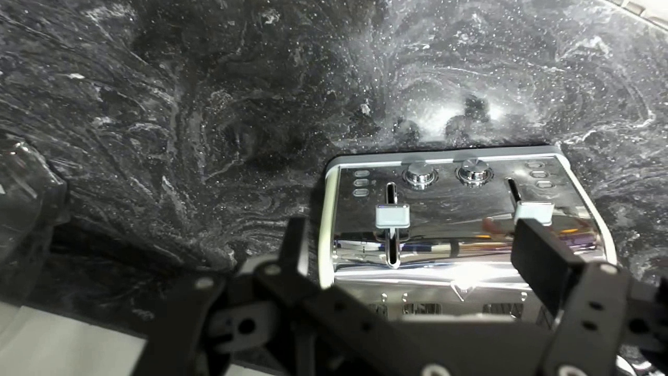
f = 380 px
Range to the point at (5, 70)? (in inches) ~17.3 in.
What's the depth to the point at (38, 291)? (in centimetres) ~54.8 cm.
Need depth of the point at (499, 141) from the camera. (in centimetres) ~44.7 cm.
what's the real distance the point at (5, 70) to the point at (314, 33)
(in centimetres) ~36.2 cm.
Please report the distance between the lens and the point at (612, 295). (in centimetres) ~9.7 cm.
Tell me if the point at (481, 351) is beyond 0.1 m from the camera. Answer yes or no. No.
